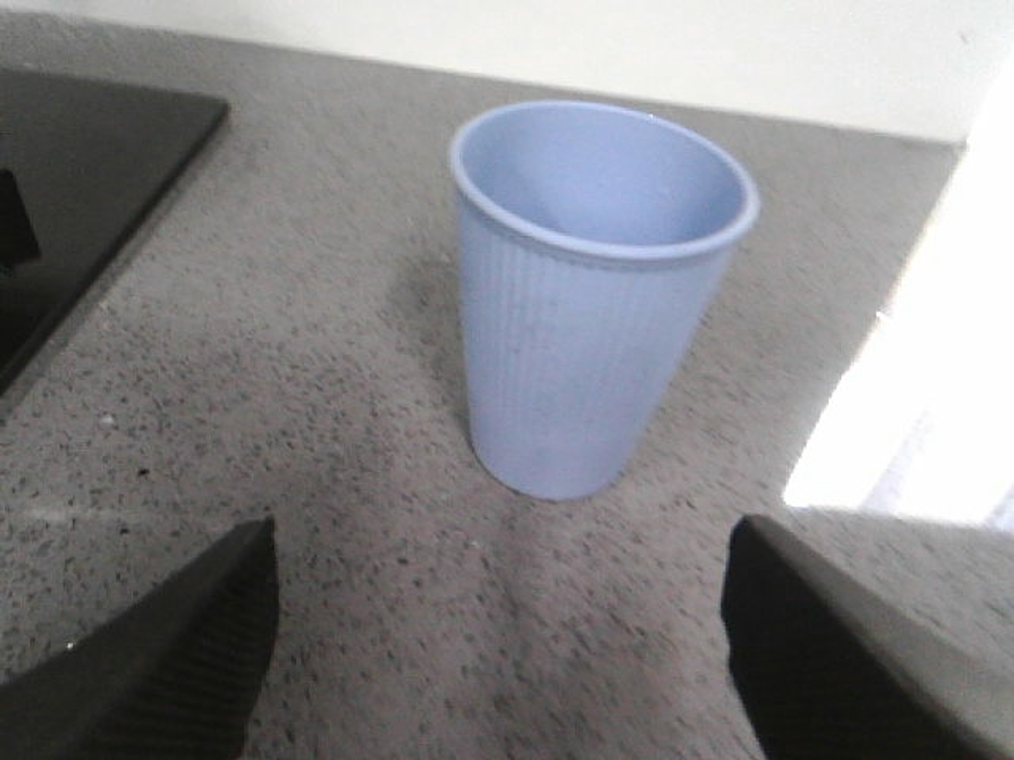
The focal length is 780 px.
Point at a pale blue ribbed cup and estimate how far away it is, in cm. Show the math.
Location: (604, 217)
Endpoints: (599, 105), (624, 463)
Apparent span = √((624 - 599)² + (463 - 105)²) = 359 px
Physical span ≈ 11.5 cm
Depth = focal length × physical span / apparent span = 780 × 11.5 / 359 = 25.0 cm
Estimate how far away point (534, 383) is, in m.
0.219
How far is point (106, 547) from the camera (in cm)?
22.7
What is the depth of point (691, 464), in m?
0.280
